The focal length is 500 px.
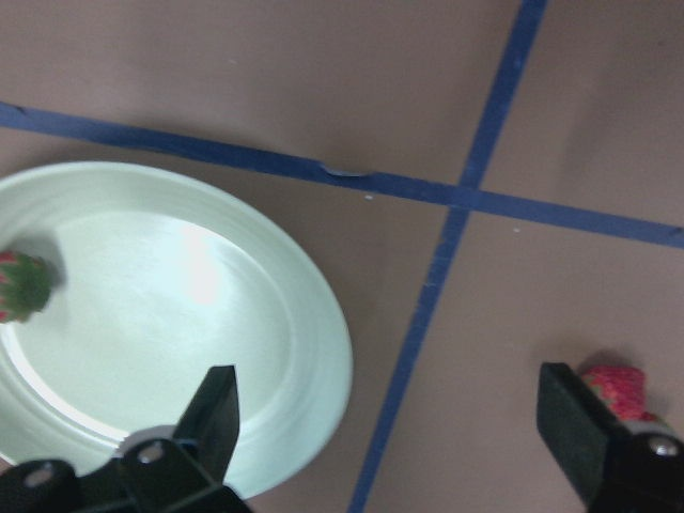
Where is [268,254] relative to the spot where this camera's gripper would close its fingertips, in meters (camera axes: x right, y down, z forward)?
(-0.046, -0.039, 0.054)

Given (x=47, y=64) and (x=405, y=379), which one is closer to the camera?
(x=47, y=64)

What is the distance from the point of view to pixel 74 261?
0.22m

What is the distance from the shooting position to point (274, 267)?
21.8 centimetres

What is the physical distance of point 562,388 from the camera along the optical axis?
0.415 ft

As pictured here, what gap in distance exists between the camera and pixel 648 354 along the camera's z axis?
0.839 ft

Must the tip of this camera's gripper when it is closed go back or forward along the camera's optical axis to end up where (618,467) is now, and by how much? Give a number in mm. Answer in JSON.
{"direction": "back", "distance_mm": 62}

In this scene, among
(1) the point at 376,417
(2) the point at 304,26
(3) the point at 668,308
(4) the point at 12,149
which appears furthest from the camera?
(1) the point at 376,417

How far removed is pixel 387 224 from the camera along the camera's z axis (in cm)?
22.2

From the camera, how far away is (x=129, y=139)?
0.20 m

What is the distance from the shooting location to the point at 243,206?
191mm

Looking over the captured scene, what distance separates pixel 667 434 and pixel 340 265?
0.478 ft

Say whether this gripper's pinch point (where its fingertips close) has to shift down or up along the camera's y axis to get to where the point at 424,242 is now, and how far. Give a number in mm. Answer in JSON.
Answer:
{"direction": "up", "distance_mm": 44}

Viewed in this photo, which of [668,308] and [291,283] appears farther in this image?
[668,308]

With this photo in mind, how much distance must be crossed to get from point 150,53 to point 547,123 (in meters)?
0.16

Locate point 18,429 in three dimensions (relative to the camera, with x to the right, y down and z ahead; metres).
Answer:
(-0.169, 0.089, 0.253)

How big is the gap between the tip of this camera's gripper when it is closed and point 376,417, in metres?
0.13

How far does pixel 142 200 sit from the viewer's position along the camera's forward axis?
0.662 ft

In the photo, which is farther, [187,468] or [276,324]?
[276,324]

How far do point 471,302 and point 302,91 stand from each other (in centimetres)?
12.5

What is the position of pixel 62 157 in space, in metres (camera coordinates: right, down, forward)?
(-0.120, -0.040, 0.207)

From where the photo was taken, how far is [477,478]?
29.8 cm

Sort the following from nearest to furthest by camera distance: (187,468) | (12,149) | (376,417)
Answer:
(187,468)
(12,149)
(376,417)

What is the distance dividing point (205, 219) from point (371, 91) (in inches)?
3.35

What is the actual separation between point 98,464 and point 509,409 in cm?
22.4

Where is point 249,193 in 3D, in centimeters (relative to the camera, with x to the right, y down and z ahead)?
(-4.3, -2.6, 21.4)

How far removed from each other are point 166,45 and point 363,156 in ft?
0.28
